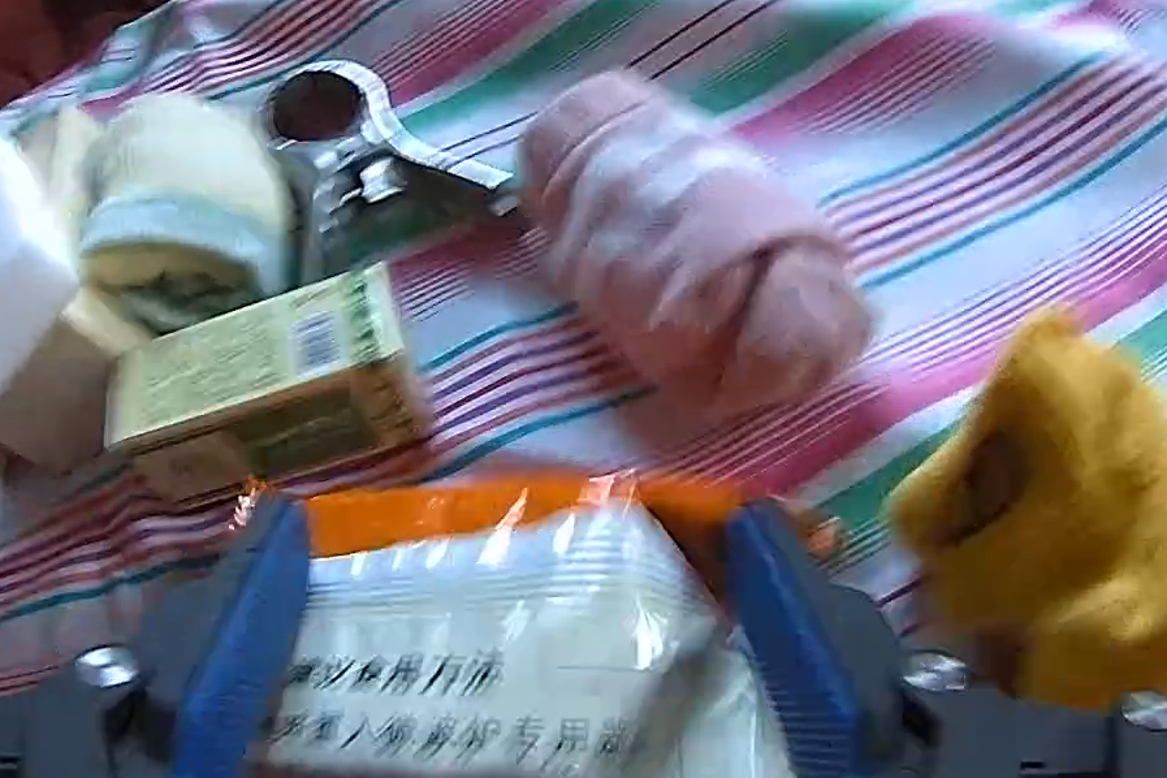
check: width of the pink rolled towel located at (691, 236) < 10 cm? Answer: Yep.
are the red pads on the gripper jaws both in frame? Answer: Both pads are in frame, but they're blue, not red.
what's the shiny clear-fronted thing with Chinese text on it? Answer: It's a plastic package with a white printed area and an orange strip along the top.
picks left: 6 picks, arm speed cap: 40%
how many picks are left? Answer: 6 picks
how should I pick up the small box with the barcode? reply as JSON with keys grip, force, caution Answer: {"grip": "pinch across two opposite flat sides", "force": "light to moderate", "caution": "don't crush the box, and watch for items right next to it"}
